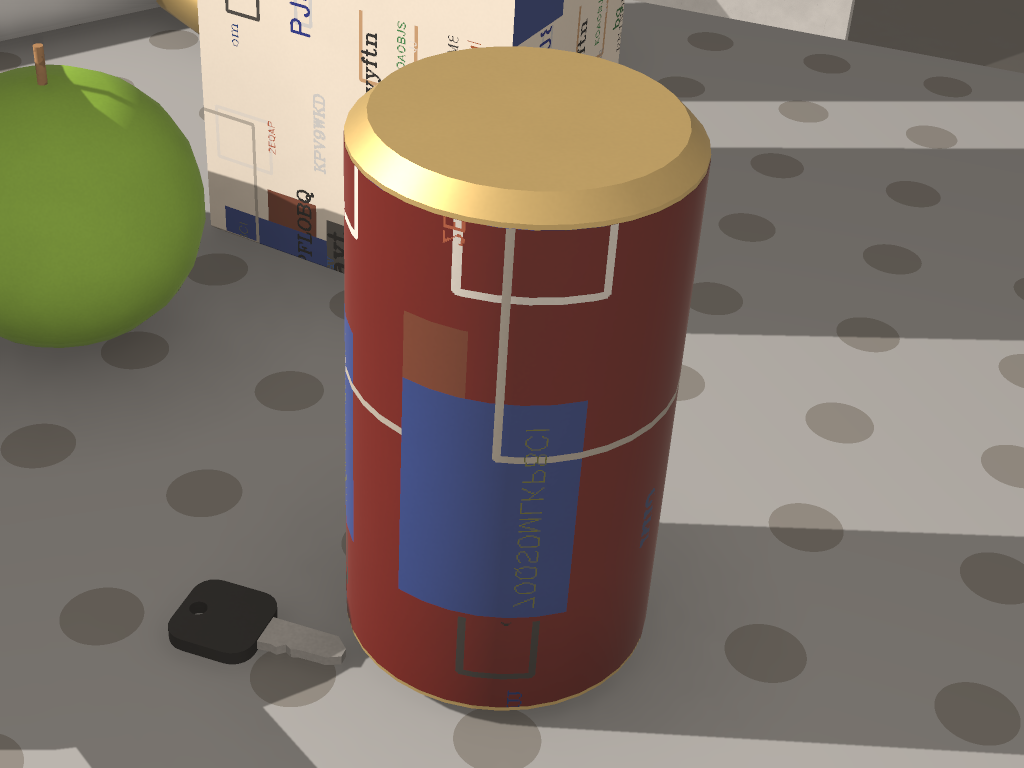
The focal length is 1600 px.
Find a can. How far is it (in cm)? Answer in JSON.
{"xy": [512, 365], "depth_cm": 27.7}
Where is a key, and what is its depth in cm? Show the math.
Position in the image: (244, 627)
Opposite edges: (178, 609), (345, 656)
Apparent size = √((345 − 178)² + (656 − 609)²) = 173 px
Actual size ≈ 3.9 cm
Depth = focal length × actual size / apparent size = 1600 × 3.9 / 173 = 36.1 cm
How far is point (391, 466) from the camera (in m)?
0.301
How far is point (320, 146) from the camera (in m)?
0.447
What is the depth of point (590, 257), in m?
0.266
